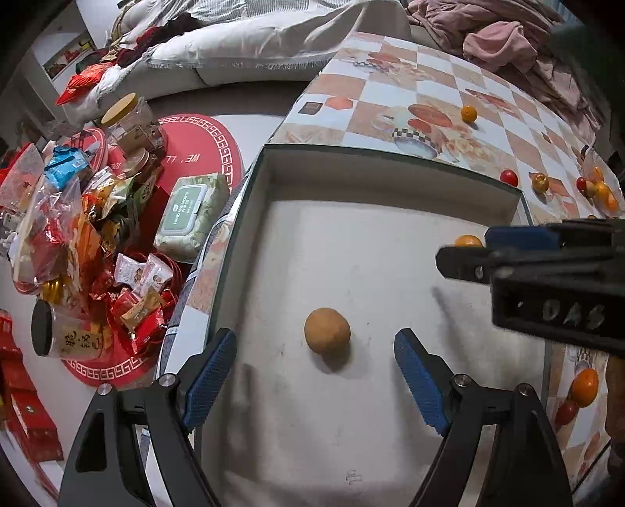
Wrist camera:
(1) Image-space vertical direction of the shallow grey-walled cardboard box seen at (391, 183) relative to the round tan-brown fruit seen at (327, 332): up or down?
Solution: Up
(2) Check this for me: is the round tan-brown fruit seen at (327, 332) narrower than 2 in? True or false?
Solution: True
